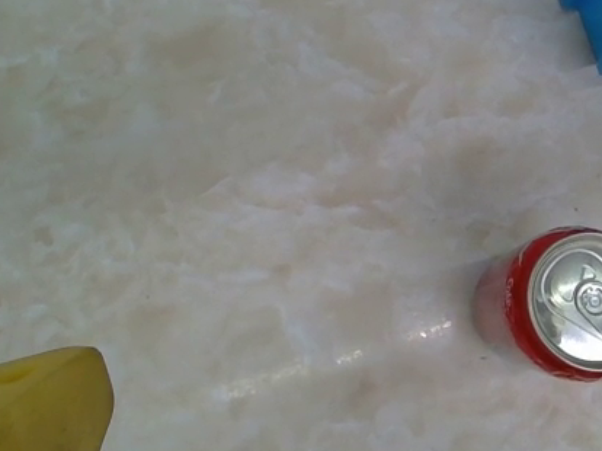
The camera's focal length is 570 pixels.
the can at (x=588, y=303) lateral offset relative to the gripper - Right 7.8 cm
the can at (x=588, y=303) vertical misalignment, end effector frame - Down 7.4 cm
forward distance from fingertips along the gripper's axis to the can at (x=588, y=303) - 11.3 cm
